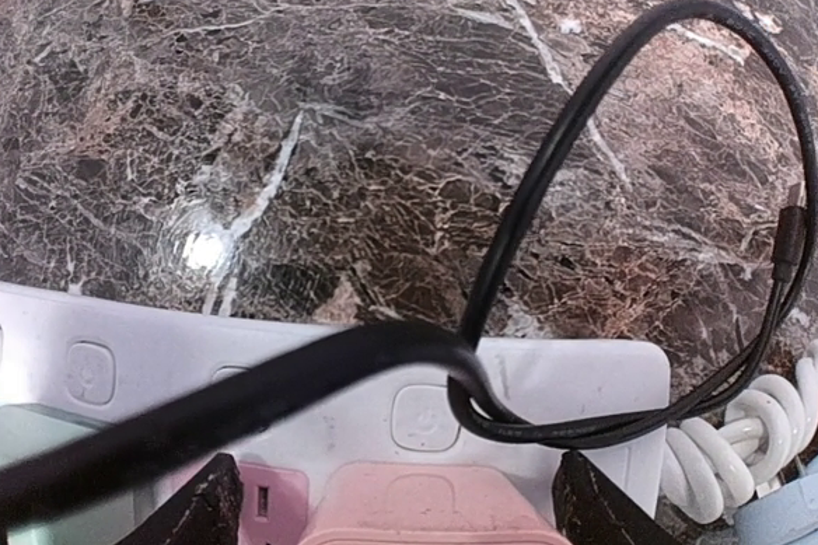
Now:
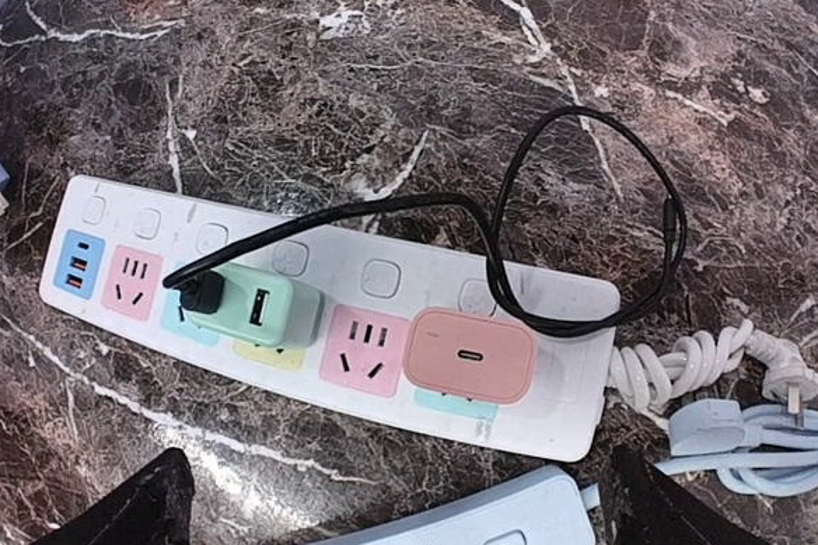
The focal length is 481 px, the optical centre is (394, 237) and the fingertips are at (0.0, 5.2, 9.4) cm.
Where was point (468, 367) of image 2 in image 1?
out of view
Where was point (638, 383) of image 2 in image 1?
[700, 480]
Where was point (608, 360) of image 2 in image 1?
[661, 465]
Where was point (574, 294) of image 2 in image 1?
[600, 382]
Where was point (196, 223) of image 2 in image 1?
out of view
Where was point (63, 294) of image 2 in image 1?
out of view
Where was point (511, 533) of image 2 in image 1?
out of view
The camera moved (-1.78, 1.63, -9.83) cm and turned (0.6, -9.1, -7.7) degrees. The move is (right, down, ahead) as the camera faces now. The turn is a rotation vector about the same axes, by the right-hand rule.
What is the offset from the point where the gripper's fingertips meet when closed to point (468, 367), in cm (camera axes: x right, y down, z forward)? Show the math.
In image 1: out of view, so can't triangulate
Depth by eye ≈ 14.9 cm
Right of the camera ≈ 2.4 cm
Down from the camera ≈ 4.2 cm
Offset = (right, down, depth) - fingertips = (2.4, 4.2, 14.9) - (0.0, 5.2, 9.4) = (2.4, -1.0, 5.5) cm
Would closing now pinch that exact spot? no
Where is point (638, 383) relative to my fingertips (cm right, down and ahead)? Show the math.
In image 1: (700, 480)
Lens distortion: too large to triangulate
Depth by eye ≈ 17.9 cm
Right of the camera ≈ 10.3 cm
Down from the camera ≈ 6.1 cm
Offset = (right, down, depth) - fingertips = (10.3, 6.1, 17.9) - (0.0, 5.2, 9.4) = (10.3, 0.9, 8.5) cm
Would closing now pinch that exact spot? no
